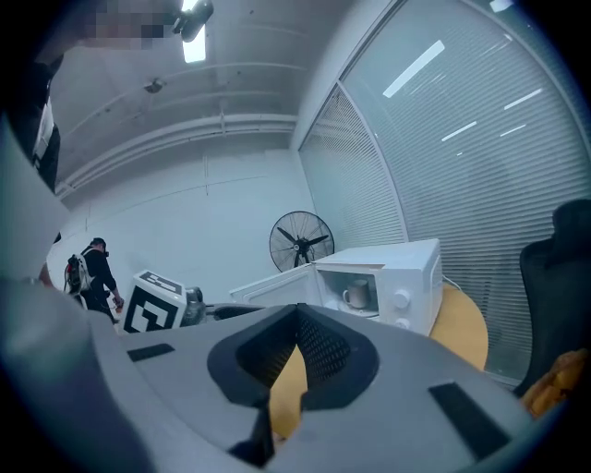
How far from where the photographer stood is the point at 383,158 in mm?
764

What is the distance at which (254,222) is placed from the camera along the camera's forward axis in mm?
1734

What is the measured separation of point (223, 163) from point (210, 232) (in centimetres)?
97.6

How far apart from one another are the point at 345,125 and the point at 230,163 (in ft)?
5.101

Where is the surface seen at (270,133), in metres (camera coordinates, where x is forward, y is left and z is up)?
(1.964, 0.429, 1.660)

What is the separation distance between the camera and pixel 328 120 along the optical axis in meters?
1.124

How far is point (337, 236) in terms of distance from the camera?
1464 mm

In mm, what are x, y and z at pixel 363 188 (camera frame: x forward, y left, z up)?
(1008, -525, 365)

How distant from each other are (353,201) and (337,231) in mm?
393

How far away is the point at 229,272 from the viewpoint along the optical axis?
1.581 metres

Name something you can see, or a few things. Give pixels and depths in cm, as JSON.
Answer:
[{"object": "cup", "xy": [355, 297], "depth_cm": 47.7}]

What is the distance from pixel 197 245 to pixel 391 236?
6.564 feet

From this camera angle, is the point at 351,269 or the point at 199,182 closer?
the point at 351,269

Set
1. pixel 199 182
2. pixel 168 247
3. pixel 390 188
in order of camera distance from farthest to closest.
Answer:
pixel 199 182 → pixel 168 247 → pixel 390 188

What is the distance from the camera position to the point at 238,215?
5.556ft

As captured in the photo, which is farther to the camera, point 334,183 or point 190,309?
point 334,183

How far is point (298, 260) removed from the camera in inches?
59.27

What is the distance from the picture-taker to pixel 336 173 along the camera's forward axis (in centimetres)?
124.4
